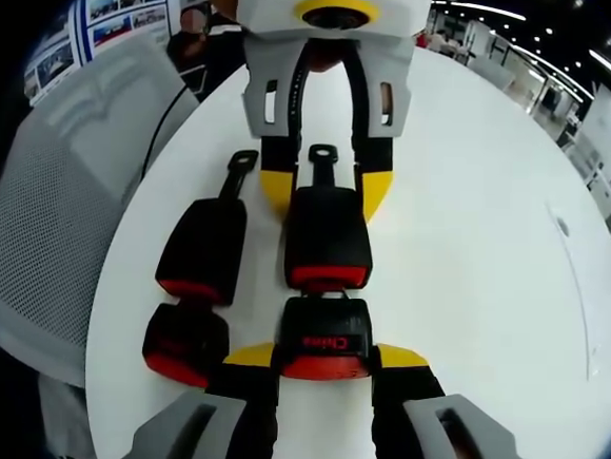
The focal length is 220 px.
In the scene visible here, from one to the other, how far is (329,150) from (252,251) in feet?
0.427

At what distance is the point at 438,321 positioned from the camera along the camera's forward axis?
0.437 feet

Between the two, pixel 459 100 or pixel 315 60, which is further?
pixel 459 100

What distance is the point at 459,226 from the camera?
0.180m

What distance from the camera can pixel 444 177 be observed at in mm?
217

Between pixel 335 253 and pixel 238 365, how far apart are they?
0.267ft

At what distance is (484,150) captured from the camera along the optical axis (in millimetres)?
264

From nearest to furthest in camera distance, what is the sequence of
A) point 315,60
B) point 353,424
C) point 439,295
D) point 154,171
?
point 353,424, point 315,60, point 439,295, point 154,171

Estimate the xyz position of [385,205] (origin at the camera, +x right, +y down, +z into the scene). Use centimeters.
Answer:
(7.1, -2.2, 19.2)

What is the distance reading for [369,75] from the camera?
0.343ft

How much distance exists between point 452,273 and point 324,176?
13.7 centimetres

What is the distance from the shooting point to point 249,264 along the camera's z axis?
6.34 inches

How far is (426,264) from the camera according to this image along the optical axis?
15.9cm

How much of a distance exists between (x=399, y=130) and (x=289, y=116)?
0.233ft

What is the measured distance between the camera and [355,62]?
4.10 inches

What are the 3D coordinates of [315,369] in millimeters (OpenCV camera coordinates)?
(4, 72, 99)

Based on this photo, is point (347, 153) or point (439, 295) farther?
point (347, 153)

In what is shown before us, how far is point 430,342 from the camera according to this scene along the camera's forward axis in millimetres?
125

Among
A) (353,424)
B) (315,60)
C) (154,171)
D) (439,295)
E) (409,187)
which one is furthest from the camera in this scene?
(154,171)

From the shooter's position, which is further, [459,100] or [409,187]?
[459,100]

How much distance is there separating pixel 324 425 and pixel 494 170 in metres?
0.371

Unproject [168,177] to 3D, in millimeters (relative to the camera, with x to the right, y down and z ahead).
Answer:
(-160, -61, 220)

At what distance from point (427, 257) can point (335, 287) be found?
3.39 inches
